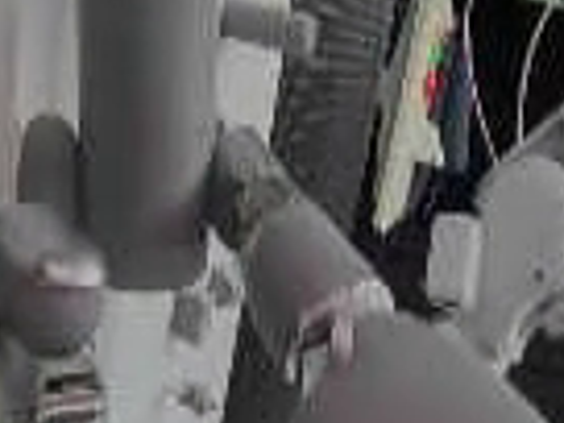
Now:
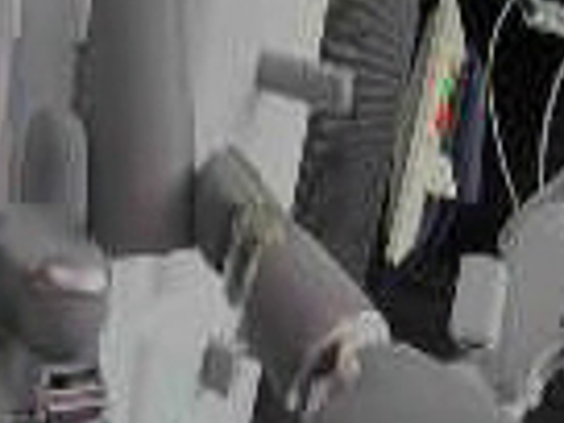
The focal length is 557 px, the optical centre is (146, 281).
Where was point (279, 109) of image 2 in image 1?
[250, 57]
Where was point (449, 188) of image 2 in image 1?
[438, 157]
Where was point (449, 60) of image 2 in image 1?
[436, 26]
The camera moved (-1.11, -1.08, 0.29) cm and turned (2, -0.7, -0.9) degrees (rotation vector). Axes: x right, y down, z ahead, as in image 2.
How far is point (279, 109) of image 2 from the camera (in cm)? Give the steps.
Same point in image 1: (250, 57)
Lens distortion: too large to triangulate
Depth by eye ≈ 28.1 cm
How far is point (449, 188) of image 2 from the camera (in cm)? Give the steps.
Same point in image 1: (438, 157)
Lens distortion: too large to triangulate
Depth by eye ≈ 137.7 cm
